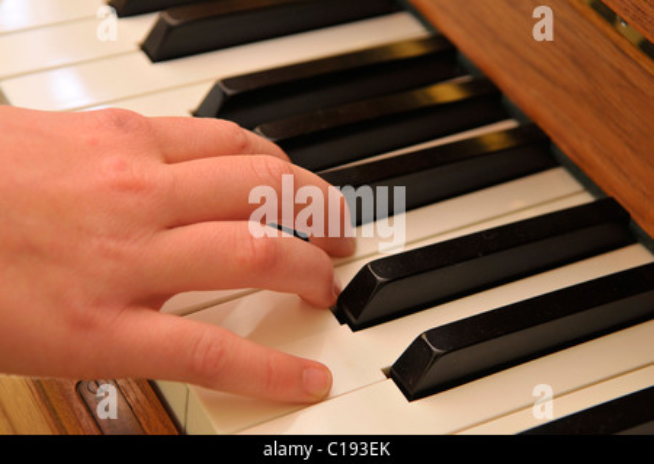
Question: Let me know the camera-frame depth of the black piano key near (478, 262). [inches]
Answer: 15.5 inches

